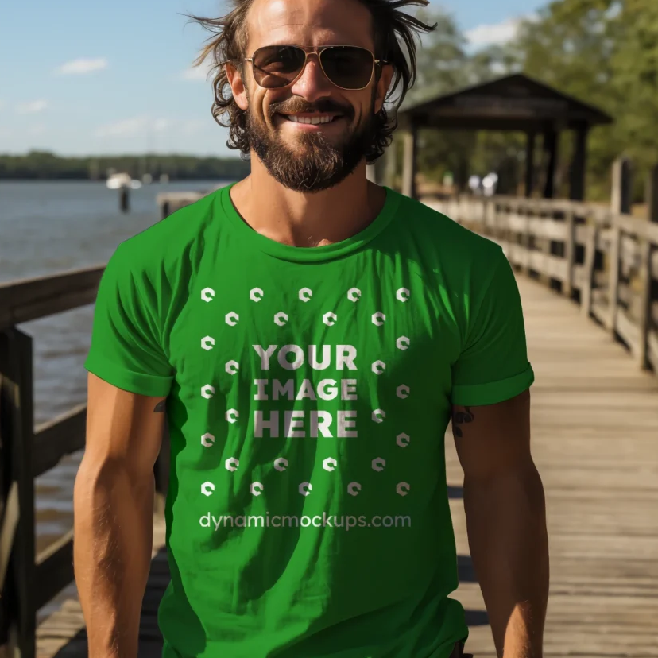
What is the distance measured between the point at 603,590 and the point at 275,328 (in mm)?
2890

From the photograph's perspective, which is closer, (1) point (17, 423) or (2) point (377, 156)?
(2) point (377, 156)

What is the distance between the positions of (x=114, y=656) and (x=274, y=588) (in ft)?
0.98

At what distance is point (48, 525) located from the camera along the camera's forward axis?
7.05 m

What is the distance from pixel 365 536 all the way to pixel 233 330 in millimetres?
386

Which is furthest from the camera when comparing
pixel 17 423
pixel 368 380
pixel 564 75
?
pixel 564 75

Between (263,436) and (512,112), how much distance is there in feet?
61.6

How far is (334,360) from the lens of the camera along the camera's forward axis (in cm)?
167

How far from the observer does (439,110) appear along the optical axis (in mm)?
20243

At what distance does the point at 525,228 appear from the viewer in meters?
17.7

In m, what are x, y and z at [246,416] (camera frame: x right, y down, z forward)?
(-0.13, 0.14, 1.69)

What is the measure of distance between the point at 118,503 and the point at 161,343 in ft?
0.94

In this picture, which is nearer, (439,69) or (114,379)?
(114,379)

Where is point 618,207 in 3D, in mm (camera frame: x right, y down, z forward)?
(2996, -1263, 11139)

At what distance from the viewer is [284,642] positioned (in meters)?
1.67

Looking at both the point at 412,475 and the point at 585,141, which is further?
the point at 585,141

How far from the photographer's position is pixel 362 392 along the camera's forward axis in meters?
1.66

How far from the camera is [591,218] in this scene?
42.3ft

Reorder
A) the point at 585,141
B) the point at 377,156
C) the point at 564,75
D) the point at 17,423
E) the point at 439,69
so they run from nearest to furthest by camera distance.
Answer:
the point at 377,156, the point at 17,423, the point at 585,141, the point at 564,75, the point at 439,69

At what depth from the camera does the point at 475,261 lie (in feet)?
5.68

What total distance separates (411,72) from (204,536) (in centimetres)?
99

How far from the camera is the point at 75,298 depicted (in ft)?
12.6

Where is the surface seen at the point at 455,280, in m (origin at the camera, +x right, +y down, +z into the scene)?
(0.20, -0.08, 1.72)
